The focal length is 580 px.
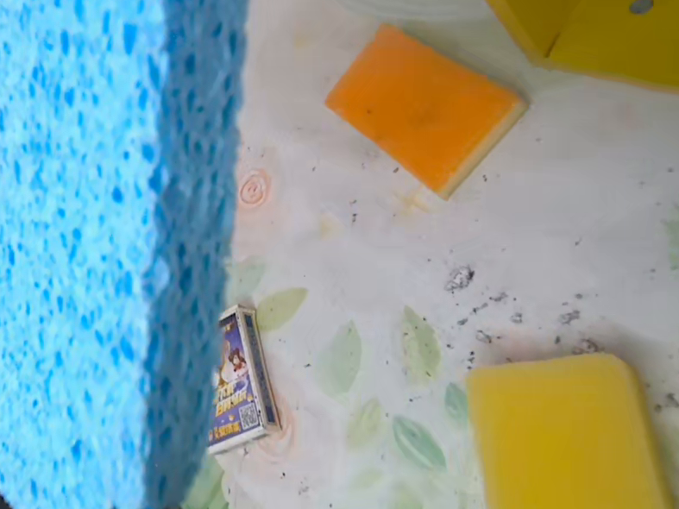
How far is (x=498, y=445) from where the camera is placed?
0.34m

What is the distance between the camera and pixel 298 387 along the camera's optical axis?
0.43 metres

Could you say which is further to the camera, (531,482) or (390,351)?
(390,351)

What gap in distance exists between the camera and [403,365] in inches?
15.77

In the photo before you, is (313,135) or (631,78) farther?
(313,135)

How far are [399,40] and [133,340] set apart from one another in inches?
15.54

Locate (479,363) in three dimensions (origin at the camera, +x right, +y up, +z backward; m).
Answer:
(0.071, -0.057, -0.381)

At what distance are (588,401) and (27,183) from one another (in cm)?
29.7

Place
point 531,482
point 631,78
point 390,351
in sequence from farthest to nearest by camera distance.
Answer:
point 390,351 → point 631,78 → point 531,482

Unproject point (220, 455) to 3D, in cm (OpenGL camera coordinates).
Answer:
(-9.3, -14.5, -45.0)

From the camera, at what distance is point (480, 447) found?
344 mm

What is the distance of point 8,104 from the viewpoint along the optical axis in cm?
8.8

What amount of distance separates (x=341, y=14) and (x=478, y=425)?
1.024ft

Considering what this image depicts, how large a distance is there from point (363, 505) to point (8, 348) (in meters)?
0.33

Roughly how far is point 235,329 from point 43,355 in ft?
1.18

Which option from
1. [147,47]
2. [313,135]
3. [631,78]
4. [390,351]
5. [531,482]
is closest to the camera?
[147,47]

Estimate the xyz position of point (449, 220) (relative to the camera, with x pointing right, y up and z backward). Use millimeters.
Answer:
(62, 21, -409)

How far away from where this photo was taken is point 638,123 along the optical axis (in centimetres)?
37.2

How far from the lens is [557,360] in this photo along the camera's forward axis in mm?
339

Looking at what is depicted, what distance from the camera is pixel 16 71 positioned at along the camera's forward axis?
8.5 cm

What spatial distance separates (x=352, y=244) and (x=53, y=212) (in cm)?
35.7

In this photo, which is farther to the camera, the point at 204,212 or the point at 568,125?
the point at 568,125

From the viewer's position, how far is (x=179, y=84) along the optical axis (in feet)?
0.23
